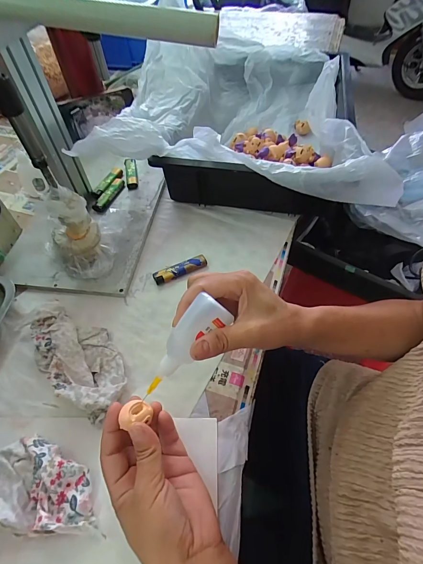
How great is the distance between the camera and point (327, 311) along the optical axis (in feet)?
1.049

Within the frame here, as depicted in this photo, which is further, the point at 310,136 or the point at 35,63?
the point at 310,136

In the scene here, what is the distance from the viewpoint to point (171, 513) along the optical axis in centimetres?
23.1

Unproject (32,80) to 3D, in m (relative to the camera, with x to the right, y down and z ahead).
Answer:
(-0.227, -0.256, 0.392)

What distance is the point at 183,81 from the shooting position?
57.9 centimetres

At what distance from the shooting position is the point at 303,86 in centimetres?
67.7

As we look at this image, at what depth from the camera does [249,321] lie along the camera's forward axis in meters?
0.271

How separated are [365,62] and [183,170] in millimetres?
2159

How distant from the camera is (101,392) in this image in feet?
1.084

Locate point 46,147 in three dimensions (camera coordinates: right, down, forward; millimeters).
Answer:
(-224, -183, 420)

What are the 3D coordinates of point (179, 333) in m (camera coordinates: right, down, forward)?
(-0.028, 0.045, 0.272)

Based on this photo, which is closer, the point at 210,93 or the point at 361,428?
the point at 361,428

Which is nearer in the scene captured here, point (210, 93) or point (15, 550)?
point (15, 550)

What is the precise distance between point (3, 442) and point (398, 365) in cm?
43.1

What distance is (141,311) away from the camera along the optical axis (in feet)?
1.373

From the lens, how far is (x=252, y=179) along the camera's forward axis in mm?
455

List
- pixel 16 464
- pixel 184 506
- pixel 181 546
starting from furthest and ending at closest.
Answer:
1. pixel 16 464
2. pixel 184 506
3. pixel 181 546

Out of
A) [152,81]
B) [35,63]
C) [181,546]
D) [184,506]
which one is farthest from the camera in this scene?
[152,81]

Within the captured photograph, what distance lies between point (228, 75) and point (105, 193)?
1.348 feet

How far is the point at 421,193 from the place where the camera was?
66.1 centimetres

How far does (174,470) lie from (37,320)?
251mm

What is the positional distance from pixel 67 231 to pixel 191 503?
0.354 meters

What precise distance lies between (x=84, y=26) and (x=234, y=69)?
556 millimetres
